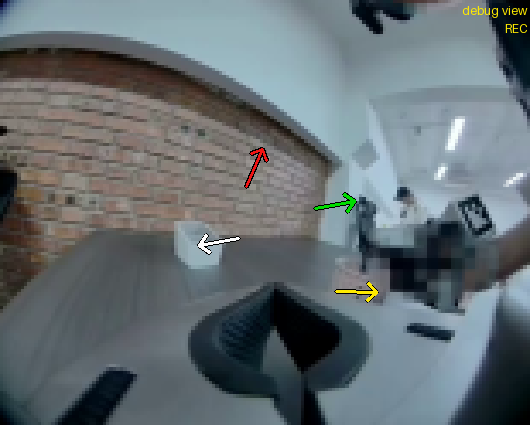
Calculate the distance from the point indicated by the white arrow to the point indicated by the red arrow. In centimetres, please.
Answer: 64.5
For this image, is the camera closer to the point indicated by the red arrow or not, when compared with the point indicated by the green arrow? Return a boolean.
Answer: True
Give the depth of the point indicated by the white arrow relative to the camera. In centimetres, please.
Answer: 32.5
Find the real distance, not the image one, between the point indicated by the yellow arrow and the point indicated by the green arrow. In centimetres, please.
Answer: 125.5
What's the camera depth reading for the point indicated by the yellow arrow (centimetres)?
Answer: 14.9
